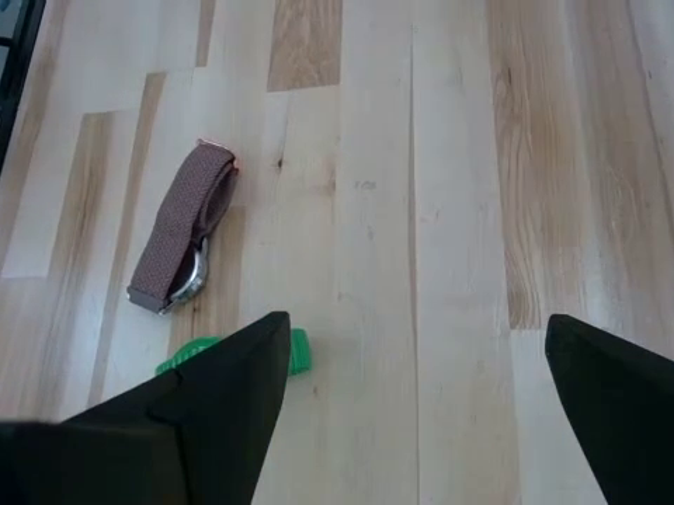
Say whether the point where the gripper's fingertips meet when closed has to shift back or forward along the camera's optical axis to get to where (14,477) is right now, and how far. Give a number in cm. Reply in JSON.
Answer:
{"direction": "back", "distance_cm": 6.9}

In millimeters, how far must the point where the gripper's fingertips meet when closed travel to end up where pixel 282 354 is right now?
33

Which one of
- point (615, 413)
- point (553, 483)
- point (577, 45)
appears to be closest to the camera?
point (615, 413)

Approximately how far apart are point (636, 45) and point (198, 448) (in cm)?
28.0

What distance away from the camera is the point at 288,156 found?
10.49 inches

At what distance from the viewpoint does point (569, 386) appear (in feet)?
0.300

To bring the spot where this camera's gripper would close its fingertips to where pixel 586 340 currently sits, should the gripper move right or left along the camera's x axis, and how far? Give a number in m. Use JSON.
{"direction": "right", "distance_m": 0.029}

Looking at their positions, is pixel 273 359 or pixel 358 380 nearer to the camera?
pixel 273 359

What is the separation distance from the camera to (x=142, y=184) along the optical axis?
11.33 inches

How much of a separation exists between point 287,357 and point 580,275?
162 millimetres

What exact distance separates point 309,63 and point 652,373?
10.28 inches

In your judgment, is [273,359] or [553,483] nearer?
[273,359]

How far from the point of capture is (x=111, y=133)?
307 mm

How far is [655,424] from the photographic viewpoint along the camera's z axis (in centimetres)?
6.6

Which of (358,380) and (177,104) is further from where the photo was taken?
(177,104)

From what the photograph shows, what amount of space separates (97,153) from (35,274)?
0.271 feet

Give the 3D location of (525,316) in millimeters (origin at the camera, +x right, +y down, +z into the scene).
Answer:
(89, 30, 207)

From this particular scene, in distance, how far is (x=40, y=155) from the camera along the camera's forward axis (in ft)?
1.041

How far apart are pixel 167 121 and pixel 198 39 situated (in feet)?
0.204

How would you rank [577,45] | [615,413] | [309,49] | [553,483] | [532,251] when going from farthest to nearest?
[309,49]
[577,45]
[532,251]
[553,483]
[615,413]

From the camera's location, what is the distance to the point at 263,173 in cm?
26.8

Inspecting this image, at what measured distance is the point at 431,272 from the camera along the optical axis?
0.737 feet

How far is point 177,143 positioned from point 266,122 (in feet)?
0.190

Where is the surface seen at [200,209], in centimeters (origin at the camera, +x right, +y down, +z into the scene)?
(-7.1, -2.3, 24.8)

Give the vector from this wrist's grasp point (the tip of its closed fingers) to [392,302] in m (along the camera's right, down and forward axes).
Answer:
(0.008, 0.006, 0.118)

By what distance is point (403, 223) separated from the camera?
0.236m

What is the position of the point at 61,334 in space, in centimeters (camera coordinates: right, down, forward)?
(-15.5, 4.7, 27.2)
